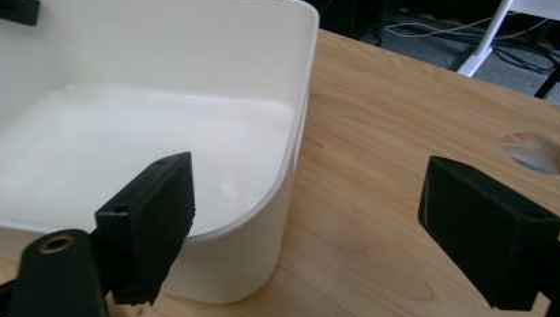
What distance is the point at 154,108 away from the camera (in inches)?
11.10

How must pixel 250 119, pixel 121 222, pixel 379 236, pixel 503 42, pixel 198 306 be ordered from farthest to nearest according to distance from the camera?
pixel 503 42 > pixel 250 119 > pixel 379 236 > pixel 198 306 > pixel 121 222

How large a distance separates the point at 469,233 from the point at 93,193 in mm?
231

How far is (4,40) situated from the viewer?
0.244m

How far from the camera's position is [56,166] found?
23.2cm

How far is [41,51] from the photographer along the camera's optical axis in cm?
27.0

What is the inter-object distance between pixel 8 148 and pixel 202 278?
241mm

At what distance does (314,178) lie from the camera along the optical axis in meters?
0.221

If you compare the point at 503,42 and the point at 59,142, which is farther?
the point at 503,42

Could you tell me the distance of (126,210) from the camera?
0.061 metres

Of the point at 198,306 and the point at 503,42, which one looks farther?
the point at 503,42

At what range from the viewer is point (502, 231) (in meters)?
0.065

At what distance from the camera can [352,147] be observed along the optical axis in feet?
0.800

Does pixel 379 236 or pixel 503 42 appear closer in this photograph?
pixel 379 236

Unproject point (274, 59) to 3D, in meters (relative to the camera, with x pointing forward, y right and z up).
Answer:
(0.253, -0.005, 0.085)

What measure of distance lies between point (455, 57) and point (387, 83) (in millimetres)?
1541

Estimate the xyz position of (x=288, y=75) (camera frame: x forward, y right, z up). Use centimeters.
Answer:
(25.9, 0.7, 7.3)

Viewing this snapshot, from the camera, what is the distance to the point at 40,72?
27.5cm

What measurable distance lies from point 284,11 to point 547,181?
233 millimetres

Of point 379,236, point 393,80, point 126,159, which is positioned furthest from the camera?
point 393,80

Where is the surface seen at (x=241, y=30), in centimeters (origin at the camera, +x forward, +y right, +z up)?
(24.3, -3.1, 10.5)

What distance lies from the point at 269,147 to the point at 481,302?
0.555ft

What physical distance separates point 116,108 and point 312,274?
237mm
